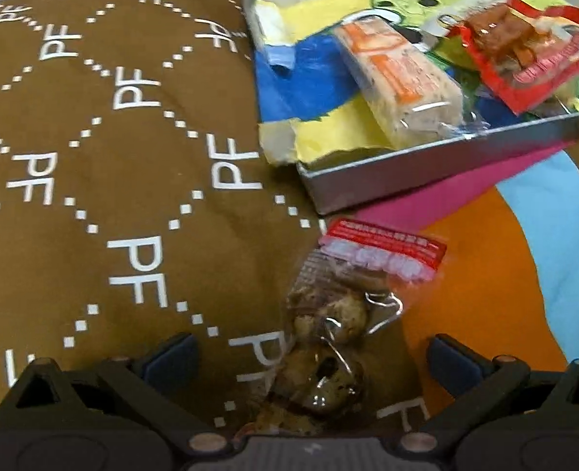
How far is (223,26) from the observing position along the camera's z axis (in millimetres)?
219

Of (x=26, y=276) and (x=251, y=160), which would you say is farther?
(x=251, y=160)

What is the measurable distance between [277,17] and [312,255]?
0.240 metres

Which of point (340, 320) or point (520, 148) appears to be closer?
point (340, 320)

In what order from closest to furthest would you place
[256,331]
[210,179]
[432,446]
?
[432,446], [256,331], [210,179]

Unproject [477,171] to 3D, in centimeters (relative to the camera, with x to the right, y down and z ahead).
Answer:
(10.0, -3.6, 17.2)

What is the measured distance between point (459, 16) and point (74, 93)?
0.874ft

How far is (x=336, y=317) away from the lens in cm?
13.6

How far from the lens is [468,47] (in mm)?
186

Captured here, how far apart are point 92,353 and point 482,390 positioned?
13.8 cm

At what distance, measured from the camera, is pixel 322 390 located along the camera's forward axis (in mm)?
122

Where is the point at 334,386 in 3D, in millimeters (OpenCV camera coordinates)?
(16, 56, 123)

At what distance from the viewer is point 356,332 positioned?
136mm

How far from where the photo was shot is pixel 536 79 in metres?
0.133

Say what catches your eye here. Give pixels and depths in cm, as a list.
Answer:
- red-and-white header (385,247): 16.2 cm

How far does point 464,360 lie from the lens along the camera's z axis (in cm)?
10.5

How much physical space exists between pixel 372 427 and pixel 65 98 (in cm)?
22.2

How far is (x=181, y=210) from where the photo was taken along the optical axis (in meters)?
0.164
